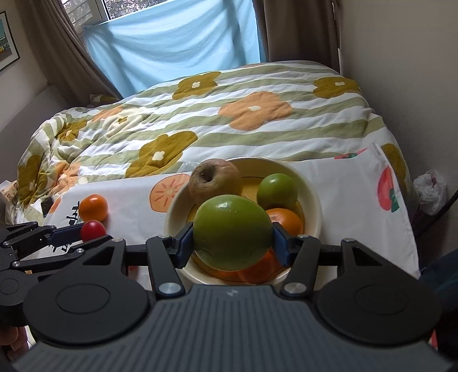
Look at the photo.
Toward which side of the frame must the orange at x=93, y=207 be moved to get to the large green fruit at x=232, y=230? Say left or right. Right.
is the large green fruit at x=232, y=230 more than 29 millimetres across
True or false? True.
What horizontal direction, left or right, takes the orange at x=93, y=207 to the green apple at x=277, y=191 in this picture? Right.
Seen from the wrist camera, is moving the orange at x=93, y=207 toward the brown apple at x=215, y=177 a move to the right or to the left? Right.
